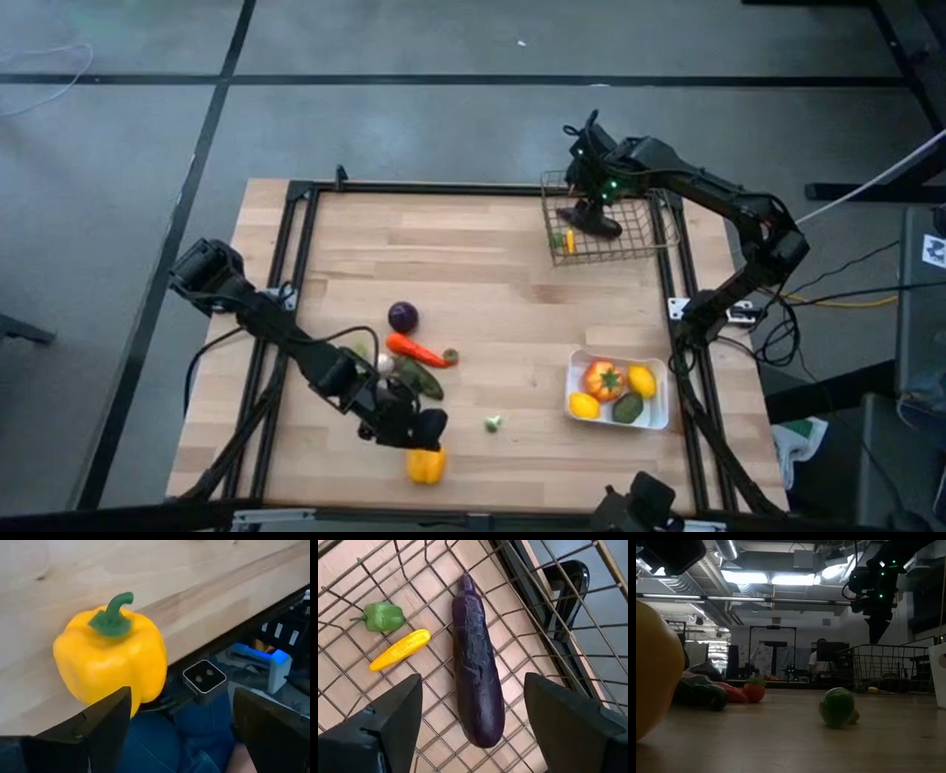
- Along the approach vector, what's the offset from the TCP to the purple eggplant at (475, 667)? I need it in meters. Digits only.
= 0.104
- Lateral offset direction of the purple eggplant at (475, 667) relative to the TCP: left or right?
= right
